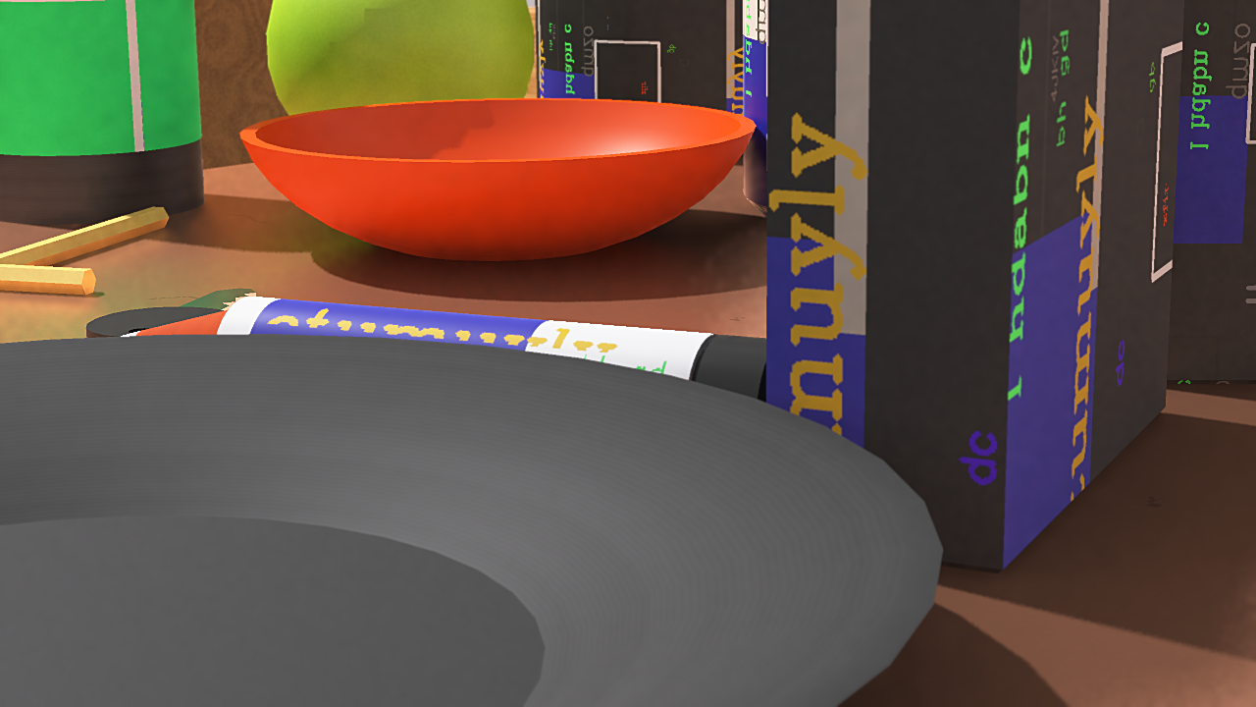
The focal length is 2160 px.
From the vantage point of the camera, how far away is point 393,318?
0.948ft

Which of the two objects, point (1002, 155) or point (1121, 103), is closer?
point (1002, 155)

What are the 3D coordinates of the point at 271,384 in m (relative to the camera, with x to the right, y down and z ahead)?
(-0.044, 0.004, 0.267)

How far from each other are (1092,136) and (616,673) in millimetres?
101

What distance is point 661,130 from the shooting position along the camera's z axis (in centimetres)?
47.2

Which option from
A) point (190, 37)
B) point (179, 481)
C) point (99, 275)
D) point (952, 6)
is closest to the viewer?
point (952, 6)

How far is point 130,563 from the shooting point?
0.756ft

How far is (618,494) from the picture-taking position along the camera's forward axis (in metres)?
0.229

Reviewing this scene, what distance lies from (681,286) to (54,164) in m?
0.155

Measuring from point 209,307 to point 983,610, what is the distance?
0.601 feet

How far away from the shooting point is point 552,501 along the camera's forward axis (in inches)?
9.18

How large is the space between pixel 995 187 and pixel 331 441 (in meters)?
0.084

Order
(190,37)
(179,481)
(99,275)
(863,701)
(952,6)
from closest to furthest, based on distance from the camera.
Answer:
(863,701) < (952,6) < (179,481) < (99,275) < (190,37)

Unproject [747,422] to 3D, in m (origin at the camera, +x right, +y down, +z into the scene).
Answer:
(0.013, 0.008, 0.236)

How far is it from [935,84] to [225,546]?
0.300 feet

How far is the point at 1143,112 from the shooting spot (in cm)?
27.5

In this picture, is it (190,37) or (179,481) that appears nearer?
(179,481)

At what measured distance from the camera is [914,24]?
227mm

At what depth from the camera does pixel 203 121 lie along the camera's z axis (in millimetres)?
901

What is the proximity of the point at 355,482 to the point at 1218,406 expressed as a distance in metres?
0.130

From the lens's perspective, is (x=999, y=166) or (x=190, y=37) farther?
(x=190, y=37)

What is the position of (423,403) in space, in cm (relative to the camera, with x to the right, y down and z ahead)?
(-2.5, 0.6, 25.9)

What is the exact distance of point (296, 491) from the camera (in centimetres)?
24.8
